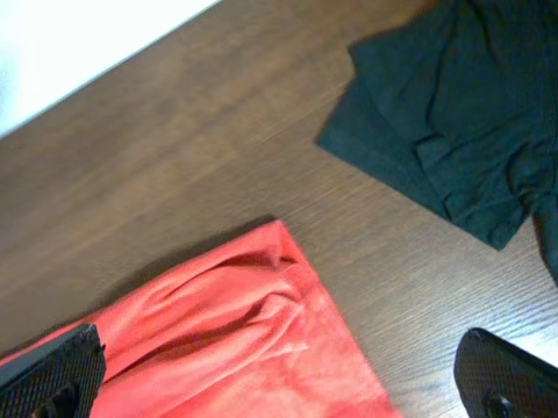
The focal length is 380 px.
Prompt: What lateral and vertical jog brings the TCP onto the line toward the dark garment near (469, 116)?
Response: 173 millimetres to the right; 4 millimetres up.

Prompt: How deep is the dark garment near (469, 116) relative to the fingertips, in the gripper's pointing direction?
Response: Approx. 279 millimetres.

